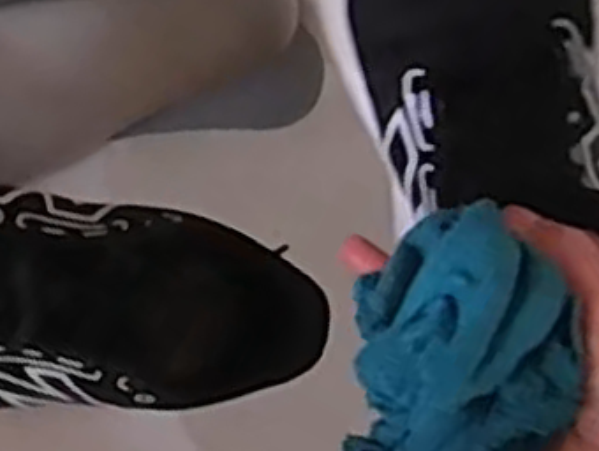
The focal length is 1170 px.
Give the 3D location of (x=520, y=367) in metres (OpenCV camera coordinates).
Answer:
(0.069, 0.045, 0.377)

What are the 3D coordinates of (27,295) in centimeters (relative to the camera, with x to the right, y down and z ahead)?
(-10.5, 2.7, 44.2)

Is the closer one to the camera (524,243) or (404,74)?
(524,243)

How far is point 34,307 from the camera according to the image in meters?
0.445

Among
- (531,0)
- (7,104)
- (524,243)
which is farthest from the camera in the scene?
(7,104)

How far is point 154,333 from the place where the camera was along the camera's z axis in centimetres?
48.8

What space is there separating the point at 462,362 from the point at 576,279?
0.051 meters

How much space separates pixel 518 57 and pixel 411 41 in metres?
0.039

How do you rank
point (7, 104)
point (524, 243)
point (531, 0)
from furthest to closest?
point (7, 104)
point (531, 0)
point (524, 243)

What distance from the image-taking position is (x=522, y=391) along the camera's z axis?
0.376 meters

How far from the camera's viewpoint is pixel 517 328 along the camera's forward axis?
37.6 cm

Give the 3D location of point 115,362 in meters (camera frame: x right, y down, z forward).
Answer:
(-0.077, 0.057, 0.481)

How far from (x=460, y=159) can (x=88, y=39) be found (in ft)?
0.817

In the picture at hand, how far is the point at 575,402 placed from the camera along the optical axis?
0.379 meters

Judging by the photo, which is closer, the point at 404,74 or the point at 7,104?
the point at 404,74

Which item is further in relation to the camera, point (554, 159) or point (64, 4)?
point (64, 4)

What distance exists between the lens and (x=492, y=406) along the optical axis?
380 millimetres

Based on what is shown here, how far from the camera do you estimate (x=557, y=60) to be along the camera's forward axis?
0.446 meters

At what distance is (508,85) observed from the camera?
443 mm

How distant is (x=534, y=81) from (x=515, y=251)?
8.1 centimetres

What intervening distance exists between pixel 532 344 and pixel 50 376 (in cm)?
20.0

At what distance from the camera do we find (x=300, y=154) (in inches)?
25.24

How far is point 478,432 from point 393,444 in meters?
0.033
